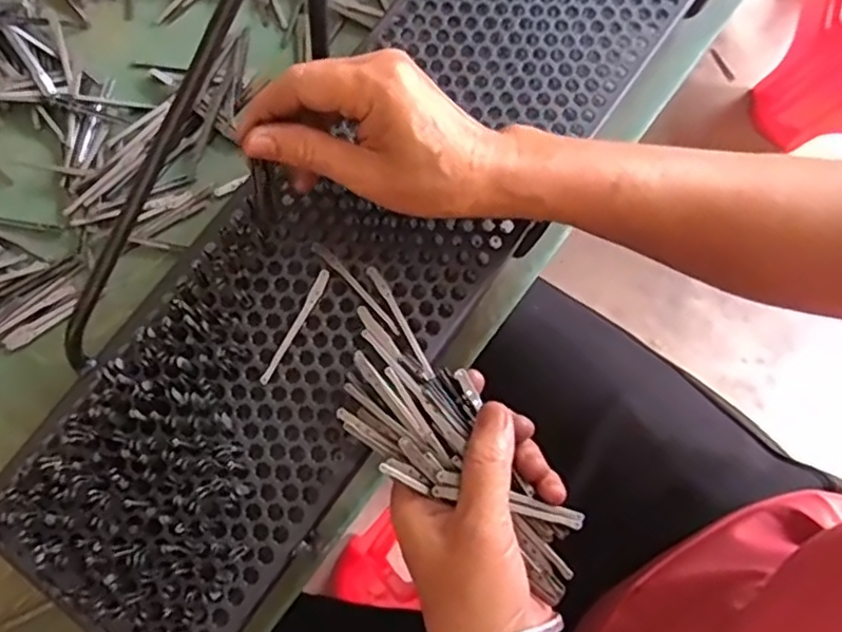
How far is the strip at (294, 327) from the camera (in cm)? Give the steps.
Opposite edges: (328, 271), (263, 386)
Physical size ≈ 7.0 cm
Apparent size = √((328 - 263)² + (386 - 271)²) = 132 px
Focal length ≈ 680 px
Distance = focal length × physical size / apparent size = 680 × 7.0 / 132 = 36.1 cm
